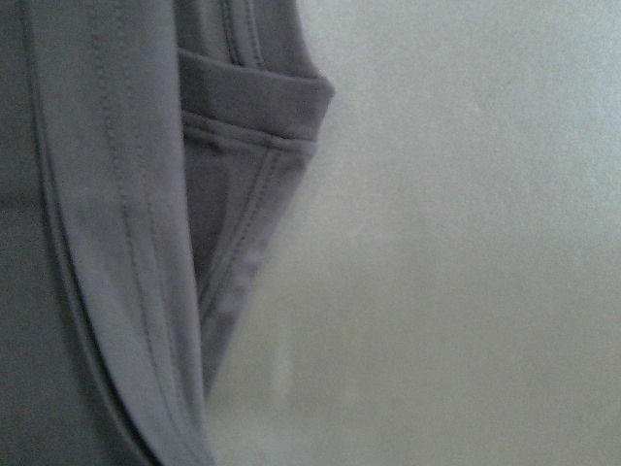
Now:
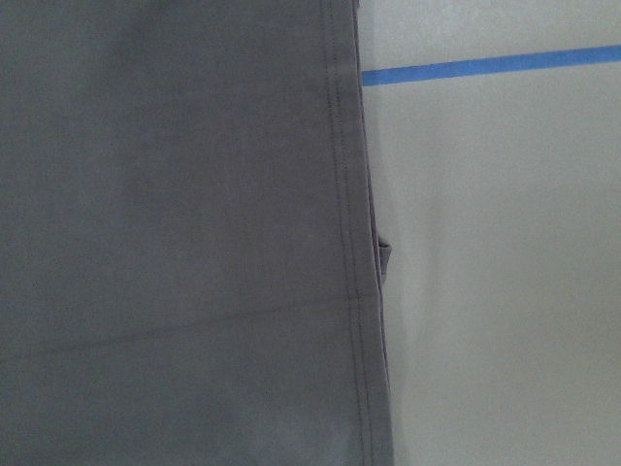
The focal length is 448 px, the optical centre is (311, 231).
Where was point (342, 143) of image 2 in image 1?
out of view
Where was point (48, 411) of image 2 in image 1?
out of view
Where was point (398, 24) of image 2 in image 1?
out of view
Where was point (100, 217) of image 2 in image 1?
out of view
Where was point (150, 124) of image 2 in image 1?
out of view
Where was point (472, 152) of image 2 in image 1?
out of view
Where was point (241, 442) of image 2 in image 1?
out of view
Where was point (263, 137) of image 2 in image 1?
out of view
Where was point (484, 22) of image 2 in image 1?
out of view
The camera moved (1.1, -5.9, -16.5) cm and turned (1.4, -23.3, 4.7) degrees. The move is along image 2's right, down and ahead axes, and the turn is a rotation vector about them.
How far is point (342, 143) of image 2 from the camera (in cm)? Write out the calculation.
In image 1: out of view, so can't triangulate
Depth: about 29.9 cm
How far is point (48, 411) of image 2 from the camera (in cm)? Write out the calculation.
In image 1: out of view, so can't triangulate
Depth: about 32.7 cm
